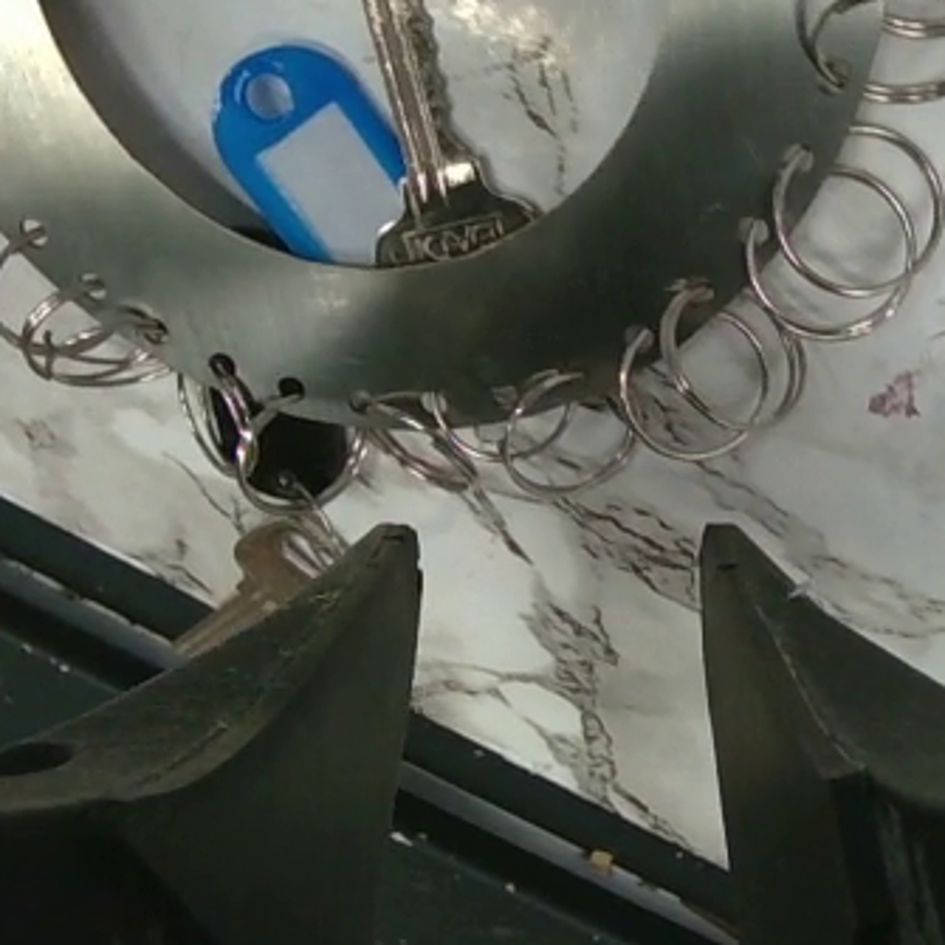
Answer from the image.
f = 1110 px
Express, in the camera's frame, the shift needed to bring the blue tag at (320, 198) to the location of the silver key at (458, 215): left/right, up/down, forward/back. Round it.

Right by 2 centimeters, down by 0 centimeters, back by 0 centimeters

Is the gripper opening of 4.1 centimeters wide enough to fit around the blue tag? Answer yes or no.

Yes

